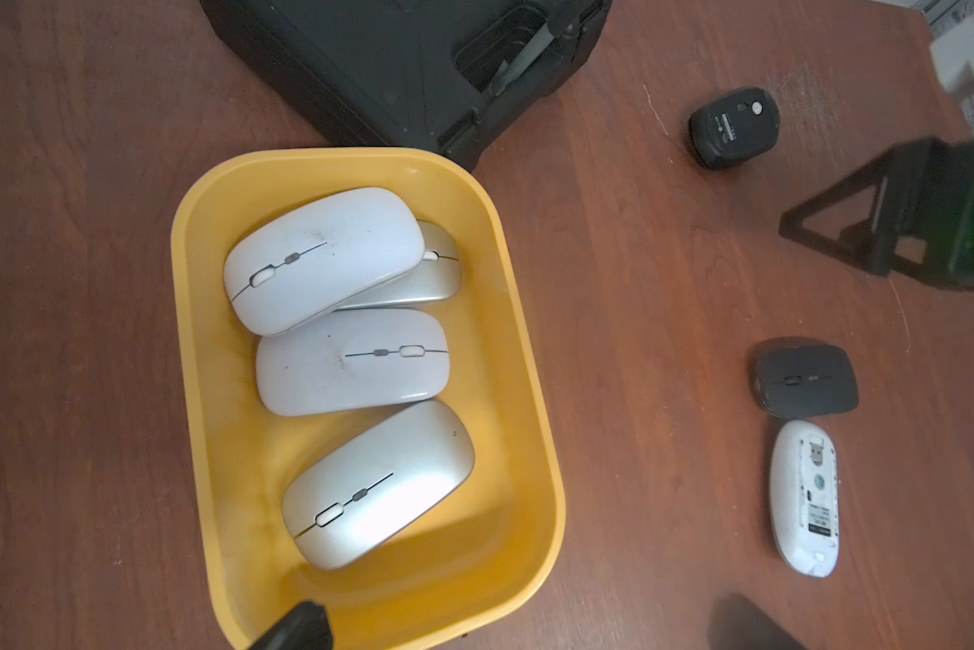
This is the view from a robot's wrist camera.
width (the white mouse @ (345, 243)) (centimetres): 6
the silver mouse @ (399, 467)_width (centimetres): 6
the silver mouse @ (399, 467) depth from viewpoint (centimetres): 24
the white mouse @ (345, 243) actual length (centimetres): 11
